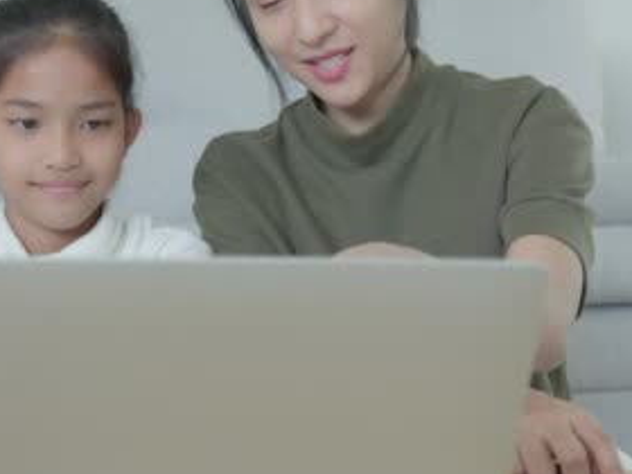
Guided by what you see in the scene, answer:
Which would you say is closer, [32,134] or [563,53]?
[32,134]

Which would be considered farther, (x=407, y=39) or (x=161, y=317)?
(x=407, y=39)

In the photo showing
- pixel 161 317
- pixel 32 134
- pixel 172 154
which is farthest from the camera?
pixel 172 154

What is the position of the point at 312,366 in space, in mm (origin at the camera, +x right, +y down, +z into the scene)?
(-1, 49, 544)

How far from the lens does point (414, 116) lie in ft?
4.07

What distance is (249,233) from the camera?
4.02 feet

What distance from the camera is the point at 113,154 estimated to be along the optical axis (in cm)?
119

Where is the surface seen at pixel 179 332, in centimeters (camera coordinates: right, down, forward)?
(-5, 4, 53)

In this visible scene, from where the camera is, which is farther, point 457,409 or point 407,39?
point 407,39

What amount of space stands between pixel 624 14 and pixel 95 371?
10.5ft

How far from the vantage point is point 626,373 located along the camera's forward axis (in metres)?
2.27

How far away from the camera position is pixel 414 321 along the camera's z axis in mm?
541

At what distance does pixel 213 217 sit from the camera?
48.7 inches

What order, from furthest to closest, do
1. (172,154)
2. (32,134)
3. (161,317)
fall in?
(172,154) → (32,134) → (161,317)

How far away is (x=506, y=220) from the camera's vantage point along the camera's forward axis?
1.12 metres

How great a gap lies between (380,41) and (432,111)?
0.12 metres

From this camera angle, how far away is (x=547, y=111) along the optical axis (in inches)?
47.4

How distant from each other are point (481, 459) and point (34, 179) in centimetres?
66

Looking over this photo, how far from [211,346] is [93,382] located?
1.9 inches

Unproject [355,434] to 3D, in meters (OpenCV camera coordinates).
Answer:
(0.02, 0.08, 0.57)

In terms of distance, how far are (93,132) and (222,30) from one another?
1.53 m

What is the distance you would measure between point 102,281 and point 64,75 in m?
0.68

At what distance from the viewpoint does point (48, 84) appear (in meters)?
1.16
